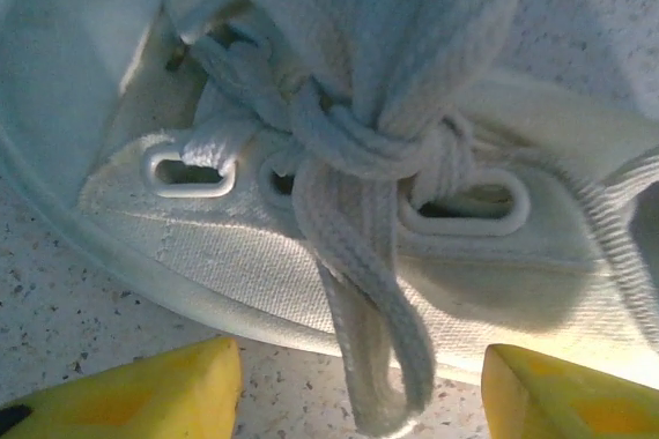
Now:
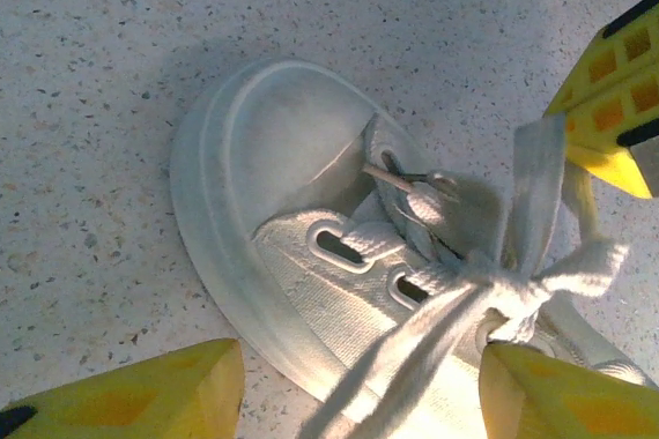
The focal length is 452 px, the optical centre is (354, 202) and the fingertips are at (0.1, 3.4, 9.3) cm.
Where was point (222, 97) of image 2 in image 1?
out of view
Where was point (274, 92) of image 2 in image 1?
[15, 16]
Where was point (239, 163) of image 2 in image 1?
[14, 126]
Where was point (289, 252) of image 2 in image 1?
[131, 209]
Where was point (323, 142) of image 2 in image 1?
[107, 48]
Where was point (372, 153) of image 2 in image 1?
[180, 26]
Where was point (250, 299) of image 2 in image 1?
[128, 285]
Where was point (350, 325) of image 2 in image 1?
[252, 263]
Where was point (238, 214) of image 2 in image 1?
[47, 189]
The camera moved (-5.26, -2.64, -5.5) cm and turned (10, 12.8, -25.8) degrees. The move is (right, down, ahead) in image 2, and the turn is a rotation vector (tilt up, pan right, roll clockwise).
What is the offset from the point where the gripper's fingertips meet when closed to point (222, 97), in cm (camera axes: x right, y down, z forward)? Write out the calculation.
Match in image 1: out of view, so can't triangulate
Depth by eye ≈ 15.3 cm
Right of the camera = (x - centre x) * depth / focal length = (222 - 354) * 15.3 / 452 = -4.5 cm
Down from the camera = (y - centre y) * depth / focal length = (97 - 202) * 15.3 / 452 = -3.6 cm
Offset = (right, down, depth) - fingertips = (-4.5, -3.6, 15.3) - (0.1, 3.4, 9.3) = (-4.6, -7.0, 6.0) cm
Between the fingers? no
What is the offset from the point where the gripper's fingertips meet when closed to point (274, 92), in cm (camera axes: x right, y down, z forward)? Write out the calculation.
Match in image 1: (15, 16)
Lens distortion: small
Without the rotation = (15, 16) rotated by (-10, -12.8, 25.8) degrees = (-10, -85)
Disparity in x = -10 - 274 = -284 px
Pixels from centre = -10 - 354 = -364 px
Depth = (focal length * move right - pixels from centre * move ahead) / disparity = (452 * (-5.26) - (-364) * (-5.5)) / (-284) = (-2377.52 - 2002) / (-284) = -4379.52 / (-284) = 15.4 cm
Right of the camera = (x - centre x) * depth / focal length = (274 - 354) * 15.4 / 452 = -2.7 cm
Down from the camera = (y - centre y) * depth / focal length = (92 - 202) * 15.4 / 452 = -3.7 cm
Offset = (right, down, depth) - fingertips = (-2.7, -3.7, 15.4) - (0.1, 3.4, 9.3) = (-2.8, -7.1, 6.1) cm
Between the fingers? no
